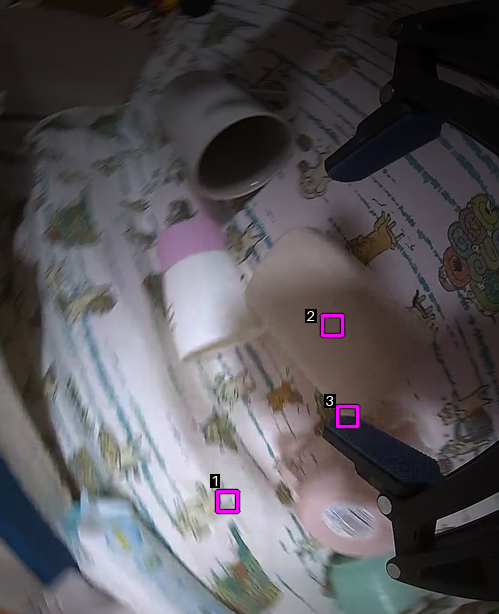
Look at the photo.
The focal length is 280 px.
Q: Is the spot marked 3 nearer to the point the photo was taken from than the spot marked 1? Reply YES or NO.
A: YES
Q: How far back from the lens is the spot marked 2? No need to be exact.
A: 136 mm
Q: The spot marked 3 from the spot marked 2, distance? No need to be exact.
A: 47 mm
